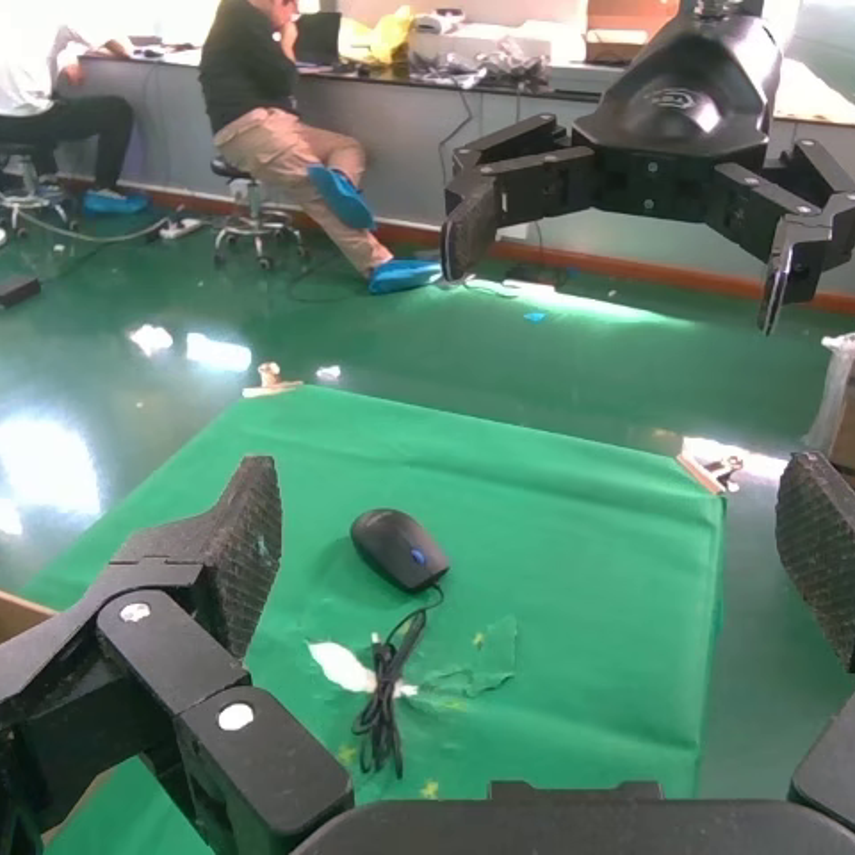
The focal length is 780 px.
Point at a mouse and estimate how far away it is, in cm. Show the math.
Location: (399, 551)
Endpoints: (362, 513), (433, 583)
Size in pixels = sqrt((433 - 362)^2 + (583 - 513)^2) = 100 px
Physical size: about 10.3 cm
Depth = focal length * physical size / size in pixels = 780 * 10.3 / 100 = 80.3 cm
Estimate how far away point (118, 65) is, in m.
2.396
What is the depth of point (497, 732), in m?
0.633
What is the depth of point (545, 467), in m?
0.946
